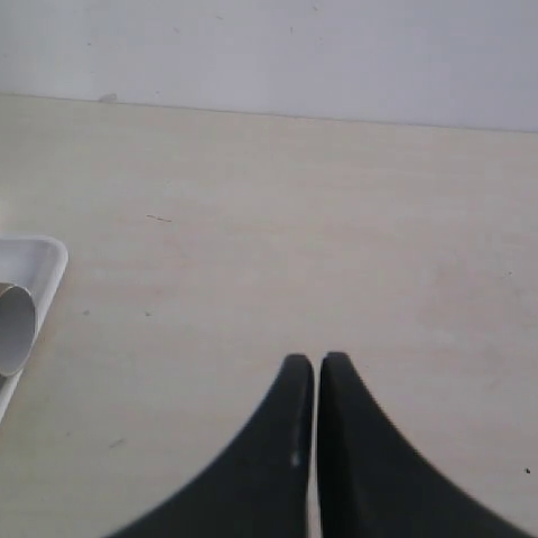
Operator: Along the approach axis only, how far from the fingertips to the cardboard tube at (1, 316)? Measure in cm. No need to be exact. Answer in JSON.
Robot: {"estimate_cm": 18}
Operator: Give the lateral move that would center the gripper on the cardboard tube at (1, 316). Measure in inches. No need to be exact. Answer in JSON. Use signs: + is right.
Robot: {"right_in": -7}
